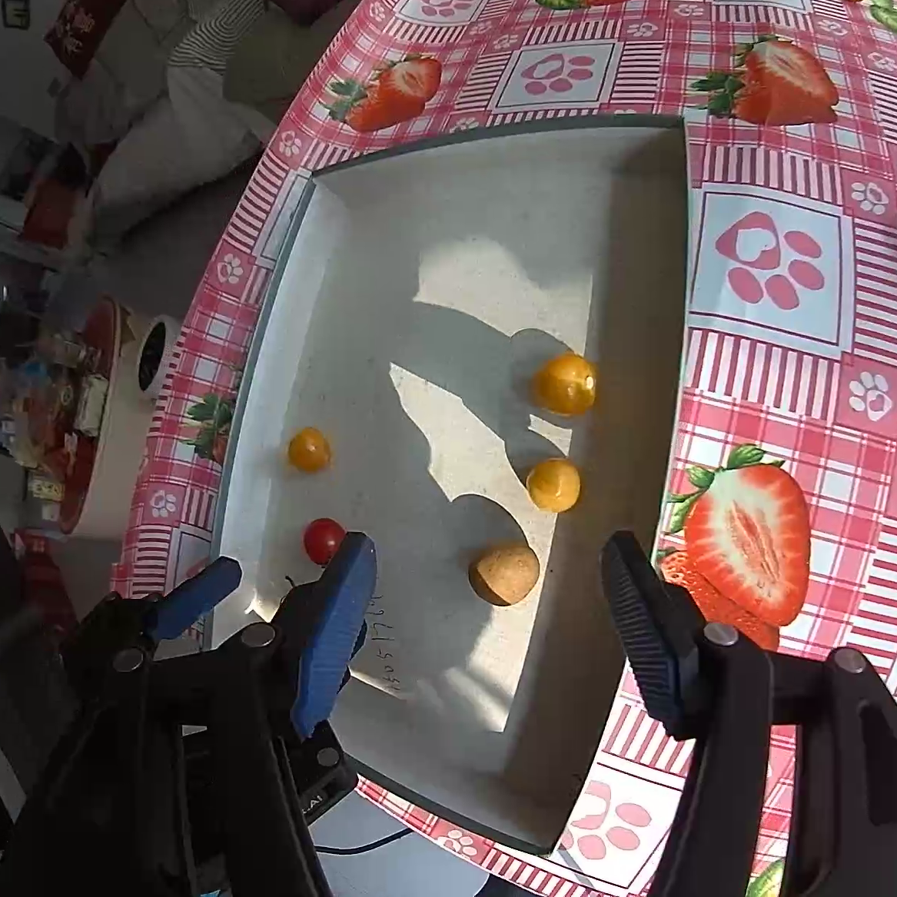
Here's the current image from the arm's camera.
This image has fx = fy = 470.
How much is the width of the yellow tomato located at (552, 482), in inches?
Answer: 0.7 in
distance from camera to the yellow tomato located at (552, 482), in inches?
Answer: 6.4 in
How far does the camera sit from the yellow-orange cherry tomato located at (308, 450), in inches?
Answer: 8.5 in
